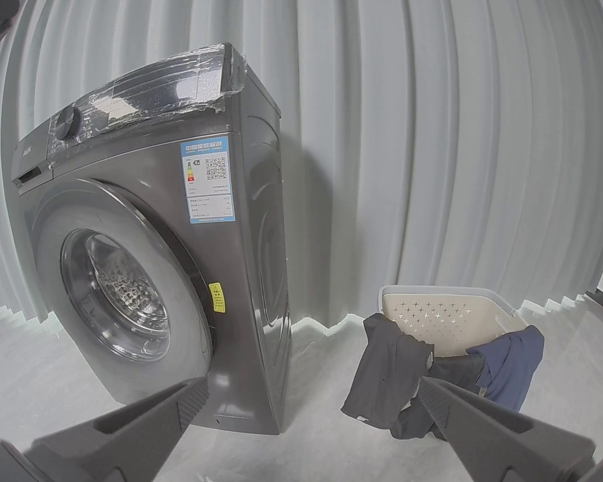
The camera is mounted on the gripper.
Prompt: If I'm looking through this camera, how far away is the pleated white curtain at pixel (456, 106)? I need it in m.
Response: Depth: 0.69 meters.

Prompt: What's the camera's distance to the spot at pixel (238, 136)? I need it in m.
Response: 0.28 meters or so.

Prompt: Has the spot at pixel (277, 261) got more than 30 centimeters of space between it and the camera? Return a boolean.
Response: True

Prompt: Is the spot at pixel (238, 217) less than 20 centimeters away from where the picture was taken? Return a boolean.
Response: False

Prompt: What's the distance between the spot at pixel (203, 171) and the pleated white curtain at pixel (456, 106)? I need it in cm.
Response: Estimated: 92 centimeters.

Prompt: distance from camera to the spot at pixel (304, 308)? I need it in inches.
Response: Maybe 39 inches.

